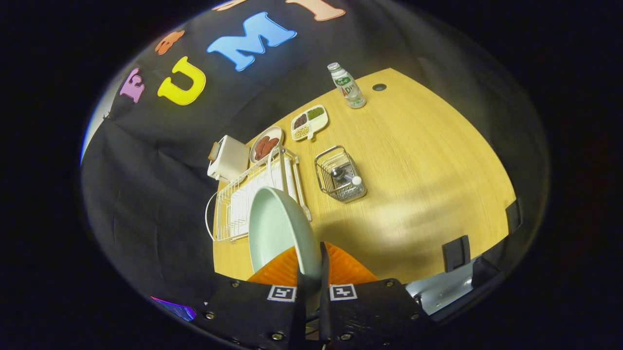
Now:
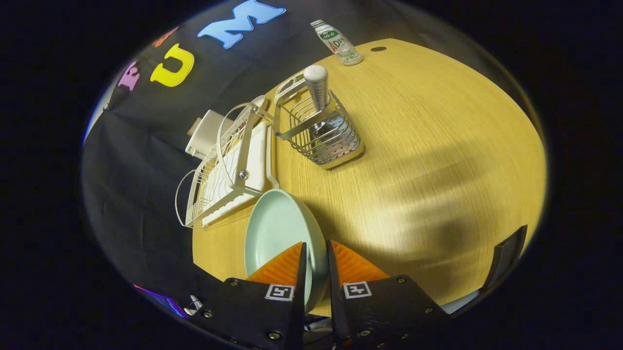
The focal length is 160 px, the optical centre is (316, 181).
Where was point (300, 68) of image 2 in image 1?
[310, 99]
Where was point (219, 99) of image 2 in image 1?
[232, 122]
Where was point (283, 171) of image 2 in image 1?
[311, 201]
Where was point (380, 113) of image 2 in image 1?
[378, 166]
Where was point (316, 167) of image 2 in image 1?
[336, 201]
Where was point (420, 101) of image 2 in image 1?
[405, 158]
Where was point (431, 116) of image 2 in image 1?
[409, 171]
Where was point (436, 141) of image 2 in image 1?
[409, 189]
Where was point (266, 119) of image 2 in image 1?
[288, 156]
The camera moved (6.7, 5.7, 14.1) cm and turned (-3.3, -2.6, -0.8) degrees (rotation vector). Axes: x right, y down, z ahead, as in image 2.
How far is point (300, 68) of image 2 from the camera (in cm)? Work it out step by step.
Match in image 1: (310, 99)
Lens distortion: too large to triangulate
Depth ≈ 55.0 cm
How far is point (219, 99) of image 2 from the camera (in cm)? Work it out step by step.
Match in image 1: (232, 122)
Lens distortion: too large to triangulate
Depth ≈ 60.1 cm
